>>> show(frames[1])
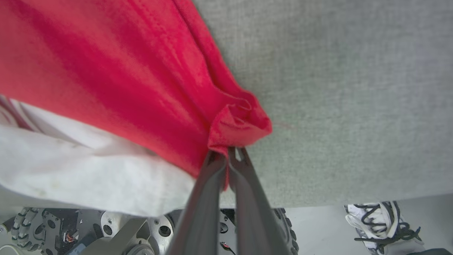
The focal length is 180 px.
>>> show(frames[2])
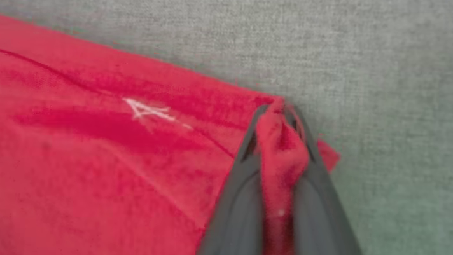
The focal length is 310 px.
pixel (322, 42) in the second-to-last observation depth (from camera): 8 cm
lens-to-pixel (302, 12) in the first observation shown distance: 8 cm
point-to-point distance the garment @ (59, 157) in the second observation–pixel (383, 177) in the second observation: 12 cm
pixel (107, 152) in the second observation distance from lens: 12 cm
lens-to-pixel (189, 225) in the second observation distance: 11 cm
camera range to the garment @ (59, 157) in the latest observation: 13 cm
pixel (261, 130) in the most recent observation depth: 8 cm
